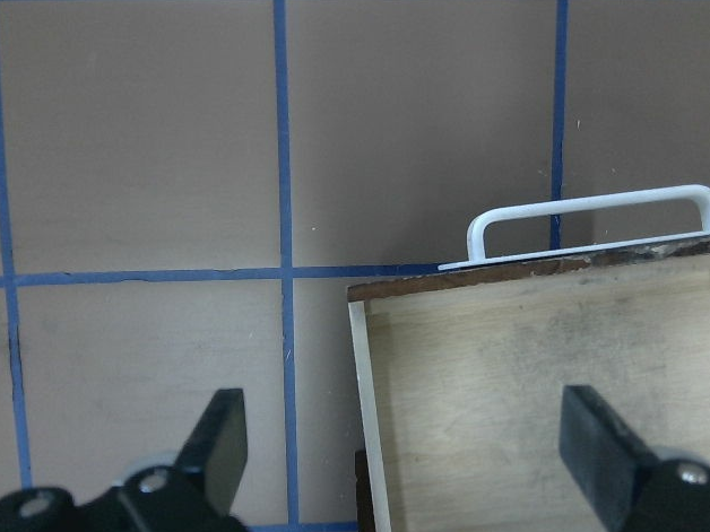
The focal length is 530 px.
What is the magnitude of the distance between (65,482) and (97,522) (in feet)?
1.522

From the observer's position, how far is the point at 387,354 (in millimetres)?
360

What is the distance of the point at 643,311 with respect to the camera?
1.199 ft

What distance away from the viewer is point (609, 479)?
11.2 cm

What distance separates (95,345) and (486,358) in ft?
1.103

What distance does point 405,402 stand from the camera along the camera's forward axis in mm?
359

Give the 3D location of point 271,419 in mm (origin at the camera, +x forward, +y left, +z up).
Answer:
(479, 75, -139)

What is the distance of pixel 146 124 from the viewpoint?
0.452 metres

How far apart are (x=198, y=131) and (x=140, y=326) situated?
0.178 metres

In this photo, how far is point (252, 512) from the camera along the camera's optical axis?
487 mm

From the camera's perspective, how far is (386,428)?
1.176 ft

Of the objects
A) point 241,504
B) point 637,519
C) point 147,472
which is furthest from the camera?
point 241,504

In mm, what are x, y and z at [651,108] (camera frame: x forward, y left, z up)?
(461, -263, 139)

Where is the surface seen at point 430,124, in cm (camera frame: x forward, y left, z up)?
(45.8, -6.5, 12.3)

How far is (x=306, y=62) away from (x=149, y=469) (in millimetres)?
408

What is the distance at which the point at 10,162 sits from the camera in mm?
452

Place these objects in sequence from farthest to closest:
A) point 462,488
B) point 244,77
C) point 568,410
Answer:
point 244,77, point 462,488, point 568,410

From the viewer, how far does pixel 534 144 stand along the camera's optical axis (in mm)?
461

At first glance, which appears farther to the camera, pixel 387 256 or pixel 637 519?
pixel 387 256

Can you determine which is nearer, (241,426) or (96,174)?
(241,426)

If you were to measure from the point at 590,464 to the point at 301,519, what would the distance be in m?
0.425

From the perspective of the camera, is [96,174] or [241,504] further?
[241,504]

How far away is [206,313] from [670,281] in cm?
36.9
